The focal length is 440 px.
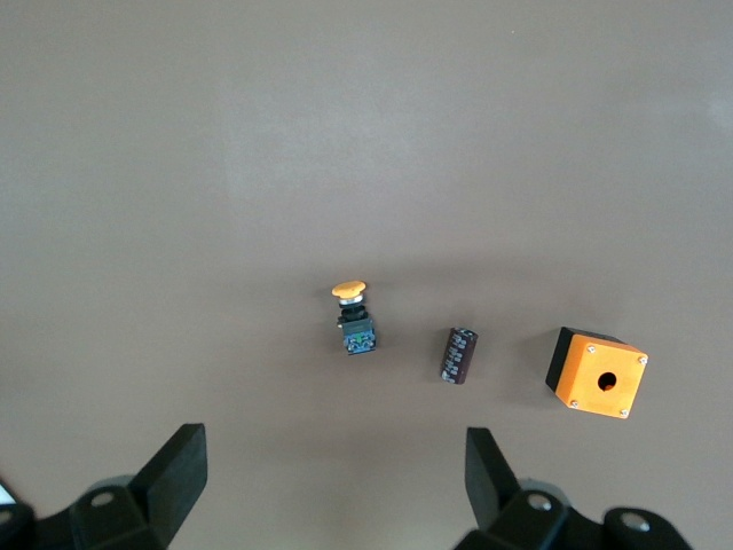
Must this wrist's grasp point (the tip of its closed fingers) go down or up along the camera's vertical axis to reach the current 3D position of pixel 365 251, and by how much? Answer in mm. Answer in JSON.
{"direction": "up", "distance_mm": 89}

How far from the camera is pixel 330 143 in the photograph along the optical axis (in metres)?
0.495

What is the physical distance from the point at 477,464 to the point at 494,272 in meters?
0.413

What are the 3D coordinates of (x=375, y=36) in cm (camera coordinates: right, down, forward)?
(0.6, -26.0, 47.5)

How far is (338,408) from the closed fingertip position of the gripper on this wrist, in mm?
404

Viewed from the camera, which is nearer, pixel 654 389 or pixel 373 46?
pixel 373 46

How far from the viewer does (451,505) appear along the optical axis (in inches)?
22.85

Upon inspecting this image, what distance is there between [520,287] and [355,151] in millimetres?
249

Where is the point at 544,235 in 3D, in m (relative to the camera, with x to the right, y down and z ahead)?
(0.204, -0.048, 0.516)

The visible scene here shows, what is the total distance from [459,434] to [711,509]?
0.357 m

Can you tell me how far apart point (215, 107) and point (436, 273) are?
311 millimetres

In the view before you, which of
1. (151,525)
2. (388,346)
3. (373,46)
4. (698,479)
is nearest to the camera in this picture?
(151,525)

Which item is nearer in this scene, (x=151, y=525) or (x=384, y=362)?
(x=151, y=525)

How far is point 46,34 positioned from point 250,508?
604 mm

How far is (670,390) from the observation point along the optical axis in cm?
55.3

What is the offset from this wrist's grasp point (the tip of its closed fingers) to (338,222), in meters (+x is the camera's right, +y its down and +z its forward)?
(-0.025, -0.122, 0.347)

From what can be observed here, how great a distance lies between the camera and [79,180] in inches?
19.68

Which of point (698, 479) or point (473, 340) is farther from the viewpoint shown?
point (698, 479)

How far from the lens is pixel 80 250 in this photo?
1.687 ft

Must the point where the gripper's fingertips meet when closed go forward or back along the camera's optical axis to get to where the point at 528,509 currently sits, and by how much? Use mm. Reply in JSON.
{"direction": "back", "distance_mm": 62}

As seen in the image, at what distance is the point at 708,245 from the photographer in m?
0.519

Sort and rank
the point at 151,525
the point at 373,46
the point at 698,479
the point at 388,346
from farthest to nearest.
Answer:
the point at 698,479 > the point at 388,346 > the point at 373,46 > the point at 151,525

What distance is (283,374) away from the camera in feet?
1.786

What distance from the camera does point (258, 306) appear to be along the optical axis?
20.80 inches

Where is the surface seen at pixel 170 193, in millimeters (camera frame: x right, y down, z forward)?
(-227, -95, 503)

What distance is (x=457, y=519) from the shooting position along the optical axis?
1.916 ft

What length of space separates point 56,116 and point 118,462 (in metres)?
0.425
